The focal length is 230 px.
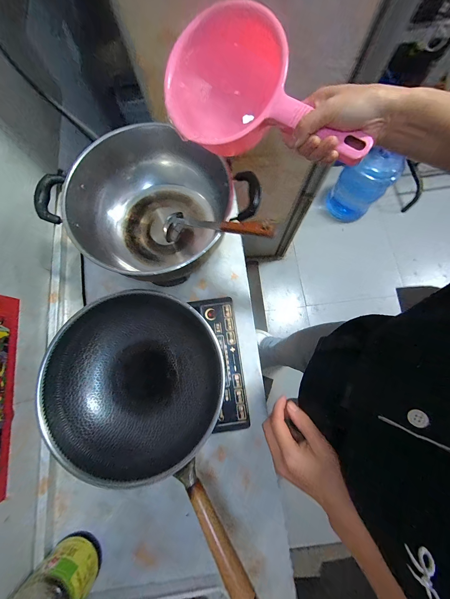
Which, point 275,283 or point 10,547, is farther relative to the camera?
point 275,283

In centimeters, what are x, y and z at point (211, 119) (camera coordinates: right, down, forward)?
(-1.9, -26.5, 33.2)

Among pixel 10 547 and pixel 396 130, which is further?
pixel 10 547

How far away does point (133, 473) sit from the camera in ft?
1.27

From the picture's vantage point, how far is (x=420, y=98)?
0.716 feet

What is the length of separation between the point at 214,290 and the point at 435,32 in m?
1.31

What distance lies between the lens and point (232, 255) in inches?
23.59

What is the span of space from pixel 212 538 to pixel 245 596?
0.232 ft

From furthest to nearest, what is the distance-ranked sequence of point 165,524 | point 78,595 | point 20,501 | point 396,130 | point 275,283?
point 275,283 > point 165,524 > point 20,501 > point 78,595 > point 396,130

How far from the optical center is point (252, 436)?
50.5cm

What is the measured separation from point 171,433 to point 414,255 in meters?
1.72

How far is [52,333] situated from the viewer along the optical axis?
526 mm

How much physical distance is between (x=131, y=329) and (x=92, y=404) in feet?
0.54

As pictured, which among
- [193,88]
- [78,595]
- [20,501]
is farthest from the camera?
[20,501]

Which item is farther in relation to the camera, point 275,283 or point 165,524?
point 275,283

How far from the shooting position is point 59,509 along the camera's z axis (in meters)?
0.48

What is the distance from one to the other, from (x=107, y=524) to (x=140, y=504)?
7.0cm

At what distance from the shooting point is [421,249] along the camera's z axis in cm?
141.3

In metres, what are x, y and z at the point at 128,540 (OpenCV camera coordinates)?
(-0.203, 0.505, 0.473)

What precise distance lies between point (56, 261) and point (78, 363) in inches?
11.25

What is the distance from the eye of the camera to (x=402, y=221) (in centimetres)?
141.5

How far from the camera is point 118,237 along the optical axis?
52.1 cm

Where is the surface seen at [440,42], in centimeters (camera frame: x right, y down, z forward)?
(86.2, -102.8, 90.4)
